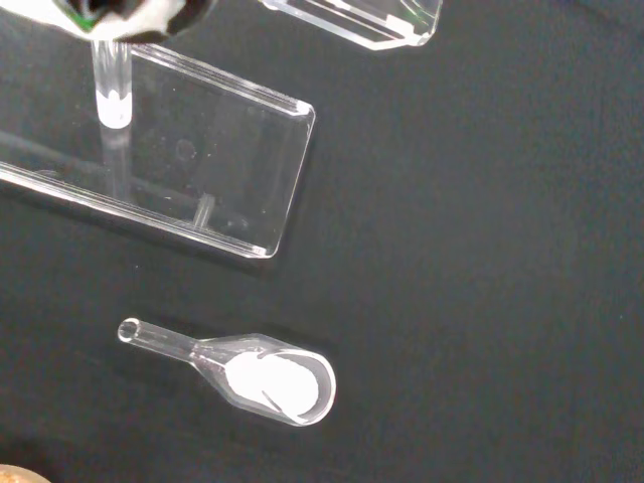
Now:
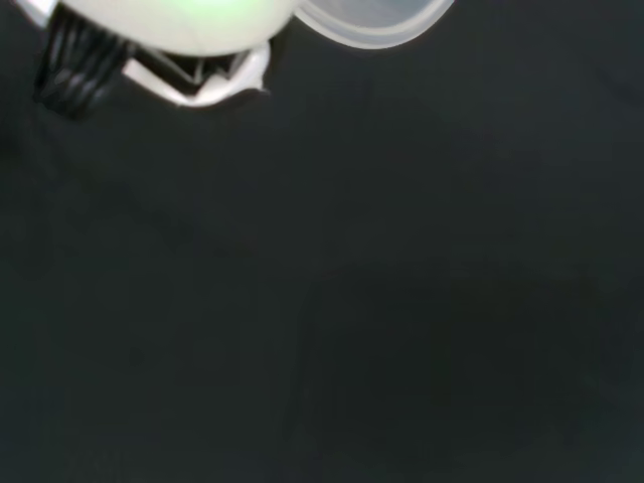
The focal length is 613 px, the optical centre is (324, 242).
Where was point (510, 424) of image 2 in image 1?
out of view
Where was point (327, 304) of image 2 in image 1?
out of view
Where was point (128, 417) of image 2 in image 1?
out of view
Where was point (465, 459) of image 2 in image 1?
out of view
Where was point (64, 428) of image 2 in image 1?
out of view
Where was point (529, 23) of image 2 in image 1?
out of view
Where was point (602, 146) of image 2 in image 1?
out of view
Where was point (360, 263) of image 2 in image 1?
out of view
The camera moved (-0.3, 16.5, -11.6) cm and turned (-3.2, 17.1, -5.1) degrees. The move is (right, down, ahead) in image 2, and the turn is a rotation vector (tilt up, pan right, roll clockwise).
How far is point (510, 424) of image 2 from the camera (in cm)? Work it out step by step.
Match in image 1: out of view, so can't triangulate
Depth by eye ≈ 54.1 cm
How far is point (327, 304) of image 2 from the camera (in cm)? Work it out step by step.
Match in image 1: out of view, so can't triangulate
Depth by eye ≈ 45.2 cm
